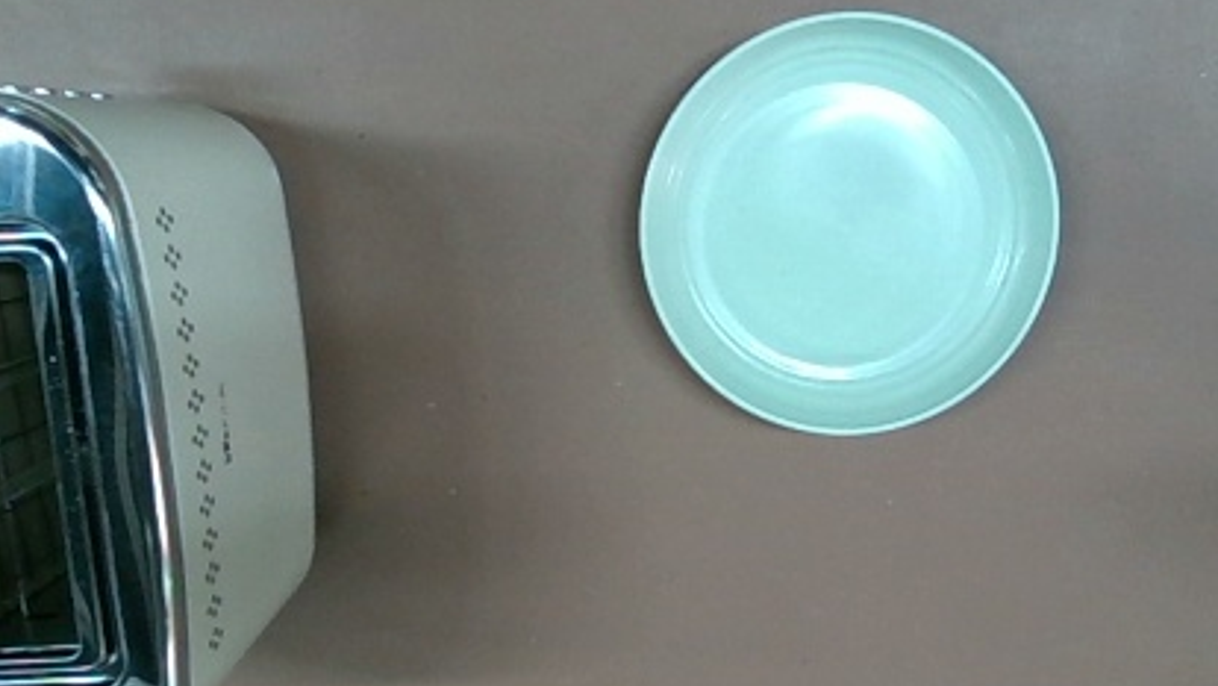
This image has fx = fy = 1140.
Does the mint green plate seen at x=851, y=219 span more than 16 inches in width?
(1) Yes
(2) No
(2)
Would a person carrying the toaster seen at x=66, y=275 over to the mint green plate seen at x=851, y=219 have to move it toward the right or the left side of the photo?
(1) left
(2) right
(2)
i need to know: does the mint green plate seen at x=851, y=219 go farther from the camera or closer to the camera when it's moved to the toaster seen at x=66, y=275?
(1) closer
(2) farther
(1)
